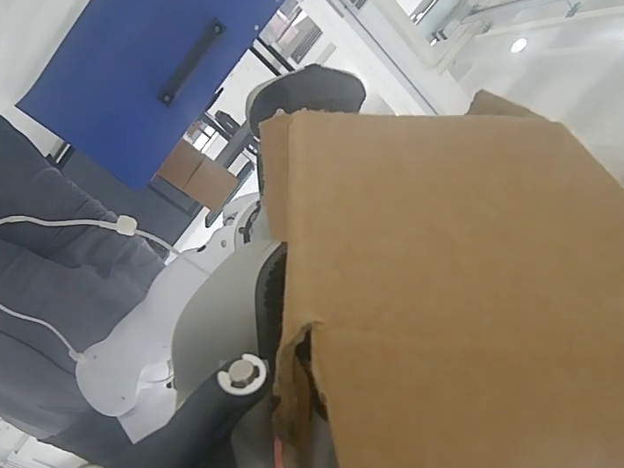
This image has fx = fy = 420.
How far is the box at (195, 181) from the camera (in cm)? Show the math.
True size ≈ 8.4 cm
Opposite edges: (186, 194), (211, 159)
Size in the image = sqrt((211 - 186)^2 + (194 - 159)^2) = 43 px
Distance = focal length * true size / size in the image = 420 * 8.4 / 43 = 82.0 cm
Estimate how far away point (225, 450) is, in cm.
8.0
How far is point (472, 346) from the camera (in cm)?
7.5
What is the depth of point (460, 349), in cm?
7.5
